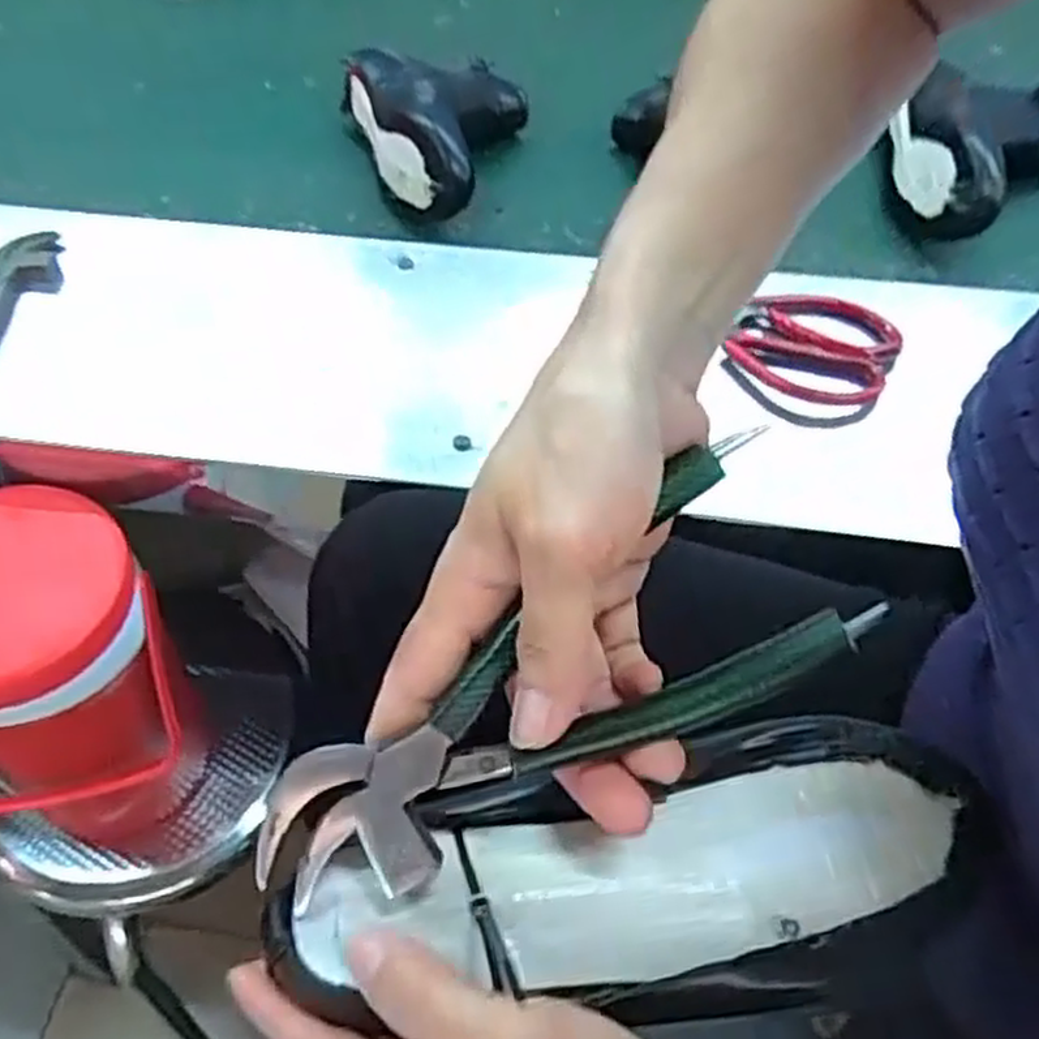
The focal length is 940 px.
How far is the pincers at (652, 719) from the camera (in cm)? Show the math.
Opposite edges: (268, 794), (760, 429)
True span ~ 18.3 cm
Span in the image = sqrt((760 - 268)**2 + (794 - 429)**2) = 613 px
Depth = focal length * true span / span in the image = 940 * 18.3 / 613 = 28.1 cm
